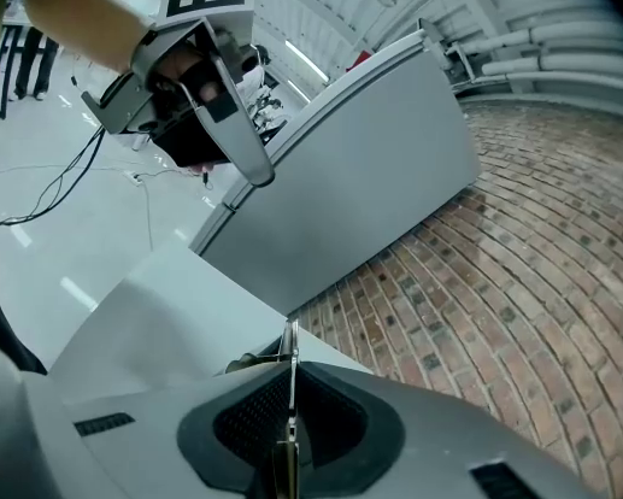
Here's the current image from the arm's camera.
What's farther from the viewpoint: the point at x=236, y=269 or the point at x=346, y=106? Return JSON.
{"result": "point at x=236, y=269"}
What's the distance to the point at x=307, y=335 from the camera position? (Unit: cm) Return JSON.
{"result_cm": 34.9}
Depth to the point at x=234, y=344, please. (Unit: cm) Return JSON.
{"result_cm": 21.0}
